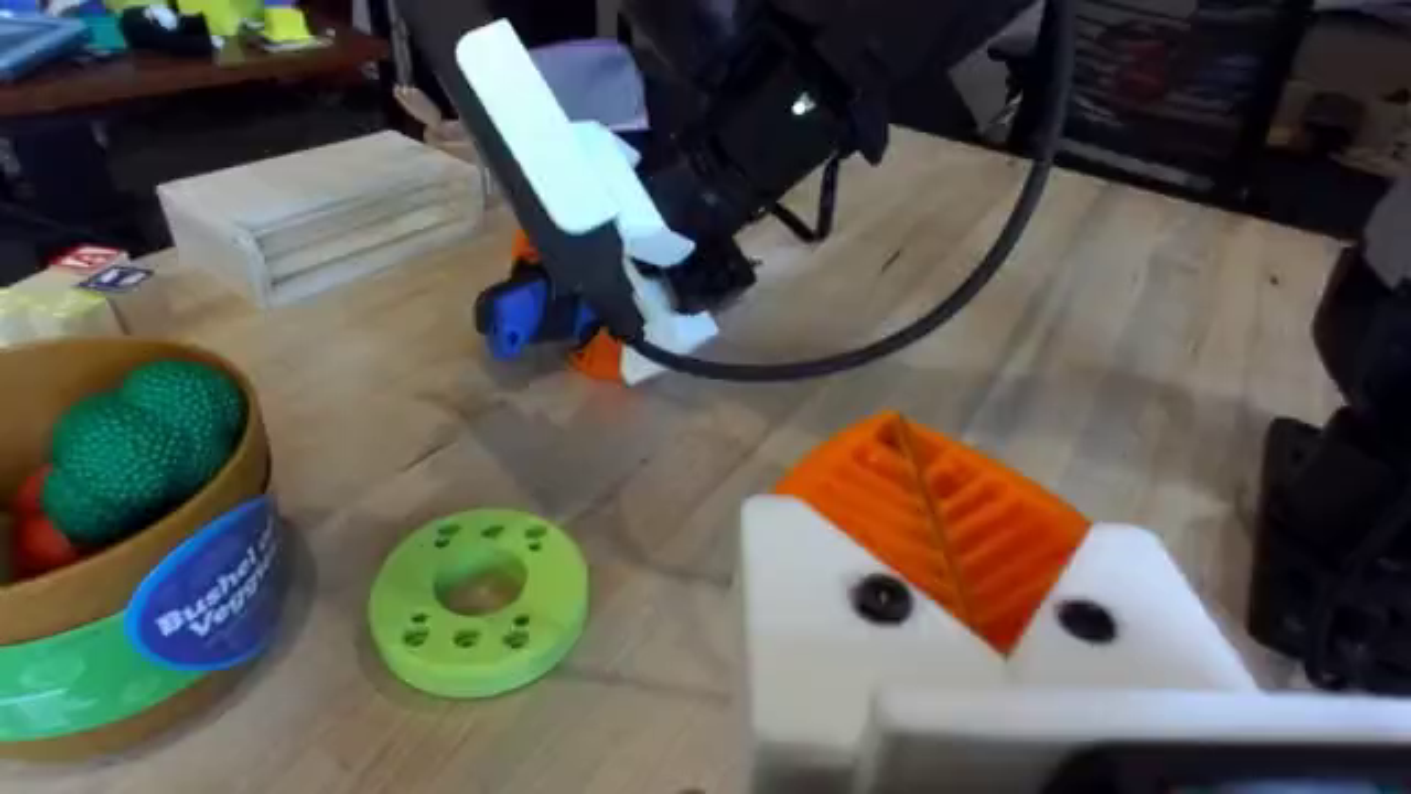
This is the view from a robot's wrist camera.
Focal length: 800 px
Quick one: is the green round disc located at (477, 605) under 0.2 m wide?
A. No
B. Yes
B

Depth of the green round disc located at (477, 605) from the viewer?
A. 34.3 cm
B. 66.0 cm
A

